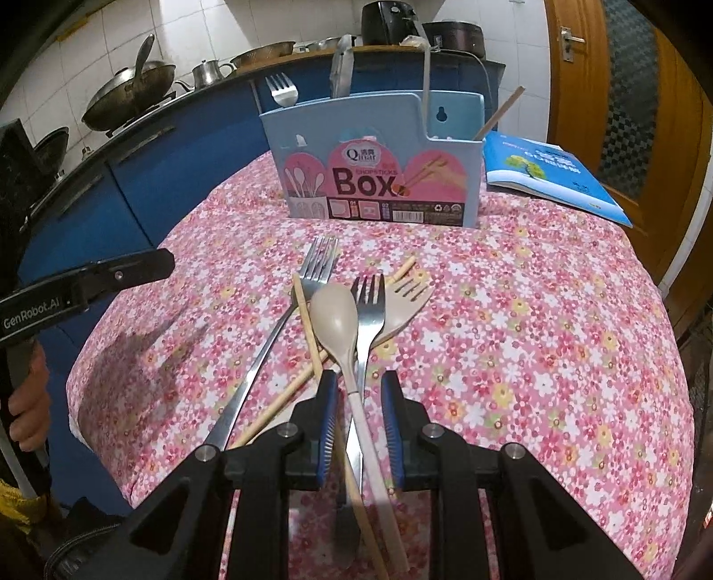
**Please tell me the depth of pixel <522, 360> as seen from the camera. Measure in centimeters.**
about 13 cm

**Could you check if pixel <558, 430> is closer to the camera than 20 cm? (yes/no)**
yes

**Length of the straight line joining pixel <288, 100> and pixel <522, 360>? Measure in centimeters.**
about 31 cm

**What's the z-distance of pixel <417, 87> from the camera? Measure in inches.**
about 28 in

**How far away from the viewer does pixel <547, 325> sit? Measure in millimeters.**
about 138 mm

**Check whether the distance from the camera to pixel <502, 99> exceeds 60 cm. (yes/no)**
yes

